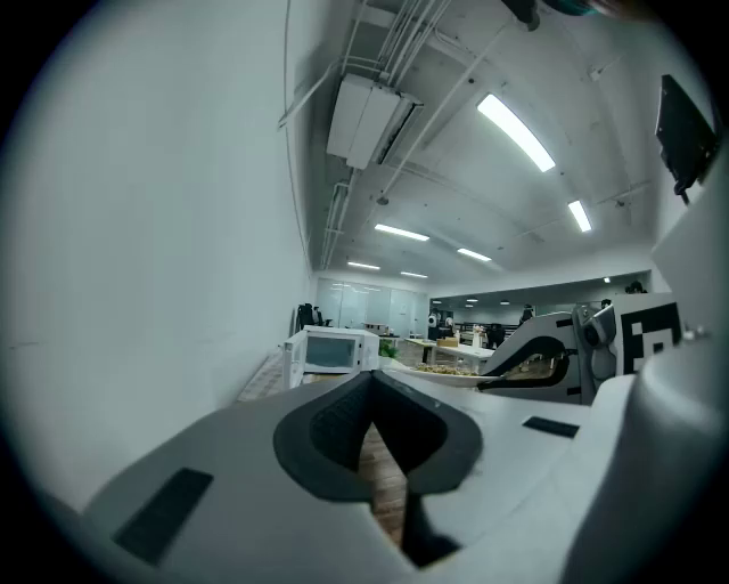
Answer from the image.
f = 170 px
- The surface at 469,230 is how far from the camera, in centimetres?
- 407 cm.
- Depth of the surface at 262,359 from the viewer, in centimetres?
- 118 cm.
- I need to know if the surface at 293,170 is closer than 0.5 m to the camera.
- No.
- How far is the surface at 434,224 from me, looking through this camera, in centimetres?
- 410 cm.
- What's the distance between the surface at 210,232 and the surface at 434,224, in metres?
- 4.55 m.
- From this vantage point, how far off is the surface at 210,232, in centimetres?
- 44 cm.
